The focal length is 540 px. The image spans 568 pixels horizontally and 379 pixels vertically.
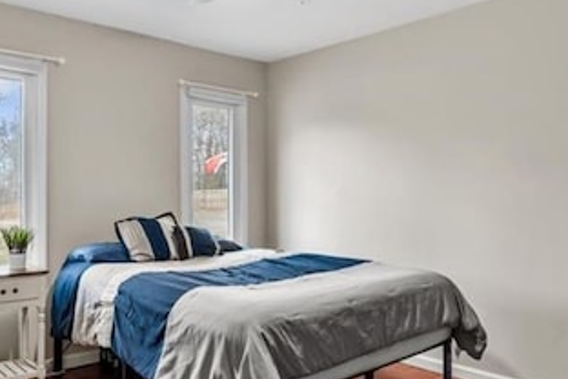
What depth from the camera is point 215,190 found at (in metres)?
4.75

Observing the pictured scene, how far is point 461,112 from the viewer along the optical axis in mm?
3688

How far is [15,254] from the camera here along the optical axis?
3.26 meters

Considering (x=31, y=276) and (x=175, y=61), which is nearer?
(x=31, y=276)

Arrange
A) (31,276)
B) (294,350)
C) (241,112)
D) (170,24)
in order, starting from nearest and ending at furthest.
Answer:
1. (294,350)
2. (31,276)
3. (170,24)
4. (241,112)

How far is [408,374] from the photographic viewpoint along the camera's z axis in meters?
3.76

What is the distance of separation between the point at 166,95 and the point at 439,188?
2200 mm

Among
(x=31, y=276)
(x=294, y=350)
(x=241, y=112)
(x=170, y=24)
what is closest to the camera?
(x=294, y=350)

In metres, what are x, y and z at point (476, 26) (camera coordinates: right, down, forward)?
(1.24, -1.06, 3.60)

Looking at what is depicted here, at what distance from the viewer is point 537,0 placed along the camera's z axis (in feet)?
10.9

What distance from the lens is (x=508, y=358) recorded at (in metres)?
3.45

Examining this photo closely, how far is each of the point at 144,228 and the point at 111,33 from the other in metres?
1.50

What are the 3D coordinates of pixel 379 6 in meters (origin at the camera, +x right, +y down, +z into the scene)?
(0.62, -1.20, 3.61)

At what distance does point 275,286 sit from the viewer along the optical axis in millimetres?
2605

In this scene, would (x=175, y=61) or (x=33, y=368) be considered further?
(x=175, y=61)

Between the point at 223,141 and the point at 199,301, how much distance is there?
268 cm

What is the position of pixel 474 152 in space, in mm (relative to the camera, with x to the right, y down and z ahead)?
(1233, -244, 3622)

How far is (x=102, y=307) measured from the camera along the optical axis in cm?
289

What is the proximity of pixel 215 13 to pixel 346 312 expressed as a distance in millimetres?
2284

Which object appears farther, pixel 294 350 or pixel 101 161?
pixel 101 161

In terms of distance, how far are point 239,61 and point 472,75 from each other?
210 centimetres

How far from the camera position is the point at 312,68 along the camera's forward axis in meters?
4.68

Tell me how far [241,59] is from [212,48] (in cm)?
40
